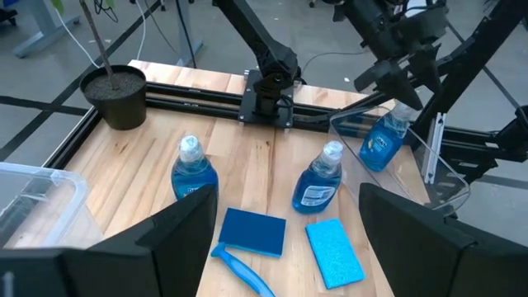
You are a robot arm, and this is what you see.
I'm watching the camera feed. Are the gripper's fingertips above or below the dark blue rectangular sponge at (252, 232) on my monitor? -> above
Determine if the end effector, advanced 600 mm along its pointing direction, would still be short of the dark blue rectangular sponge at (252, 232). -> nope
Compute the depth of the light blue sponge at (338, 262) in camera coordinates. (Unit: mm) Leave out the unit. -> 422
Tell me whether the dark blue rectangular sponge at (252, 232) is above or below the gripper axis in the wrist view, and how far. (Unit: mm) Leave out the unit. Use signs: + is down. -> +223
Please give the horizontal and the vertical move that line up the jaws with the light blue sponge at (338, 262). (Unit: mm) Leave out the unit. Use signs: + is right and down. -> [+104, +256]
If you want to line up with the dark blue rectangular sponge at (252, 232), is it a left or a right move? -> left
